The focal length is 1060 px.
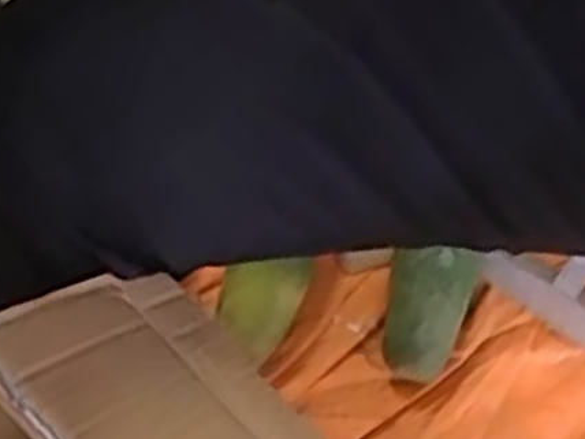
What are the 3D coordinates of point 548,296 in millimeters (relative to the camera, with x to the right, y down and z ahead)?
(176, 53, 721)

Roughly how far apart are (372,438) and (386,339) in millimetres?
65

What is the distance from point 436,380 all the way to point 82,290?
14.97 inches

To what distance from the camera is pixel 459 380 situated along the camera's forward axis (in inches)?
28.36

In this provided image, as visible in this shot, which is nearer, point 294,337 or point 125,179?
point 125,179

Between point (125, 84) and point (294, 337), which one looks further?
point (294, 337)

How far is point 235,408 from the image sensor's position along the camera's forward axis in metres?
0.390

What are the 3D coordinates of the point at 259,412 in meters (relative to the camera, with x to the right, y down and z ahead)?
(-0.012, 0.070, 0.395)

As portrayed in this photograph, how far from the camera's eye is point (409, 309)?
693 millimetres

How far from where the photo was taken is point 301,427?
0.403 metres

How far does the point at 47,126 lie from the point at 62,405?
0.093 meters

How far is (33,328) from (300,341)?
37.4 cm

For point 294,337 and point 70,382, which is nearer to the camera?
point 70,382

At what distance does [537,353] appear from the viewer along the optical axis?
72.4 centimetres

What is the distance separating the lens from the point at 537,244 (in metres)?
0.490

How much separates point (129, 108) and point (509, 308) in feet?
1.413

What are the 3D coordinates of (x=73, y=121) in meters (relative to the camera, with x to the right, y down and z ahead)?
(-0.075, -0.034, 0.371)

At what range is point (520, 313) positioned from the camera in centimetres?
73.7

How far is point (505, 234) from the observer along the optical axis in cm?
47.9

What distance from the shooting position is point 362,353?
72.9 centimetres

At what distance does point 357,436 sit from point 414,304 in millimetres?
96
